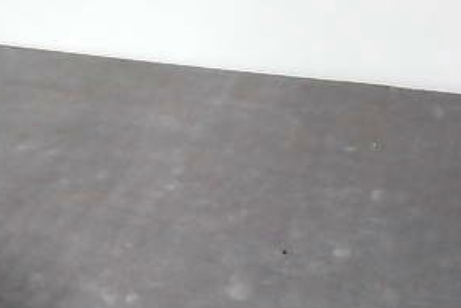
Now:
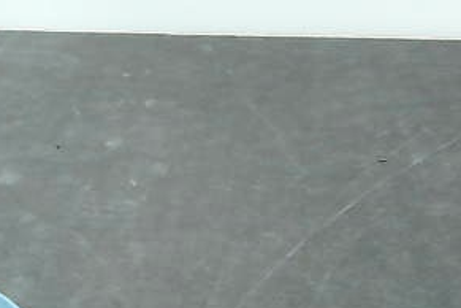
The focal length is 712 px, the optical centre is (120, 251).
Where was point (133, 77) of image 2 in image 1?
[359, 153]
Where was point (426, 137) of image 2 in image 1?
out of view
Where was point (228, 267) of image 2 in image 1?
out of view
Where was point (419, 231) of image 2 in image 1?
out of view
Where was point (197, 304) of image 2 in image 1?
out of view
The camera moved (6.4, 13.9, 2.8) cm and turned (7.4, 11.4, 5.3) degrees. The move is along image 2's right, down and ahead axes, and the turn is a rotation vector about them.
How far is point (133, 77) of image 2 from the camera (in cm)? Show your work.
Same point in image 1: (359, 153)
Lens distortion: small
Without the rotation = (359, 153) rotated by (-7.4, -11.4, -5.3) degrees = (202, 234)
Parallax in y = 234 - 77 = 157 px
Pixels from centre = 234 - 251 = -17 px
Depth = (focal length × move down - pixels from centre × move ahead) / parallax = (712 × 13.9 - (-17) × 2.8) / 157 = (9896.8 - (-47.6)) / 157 = 9944.4 / 157 = 63.3 cm
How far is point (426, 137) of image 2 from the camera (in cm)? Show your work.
Same point in image 1: out of view, so can't triangulate
Estimated depth ≈ 51.0 cm
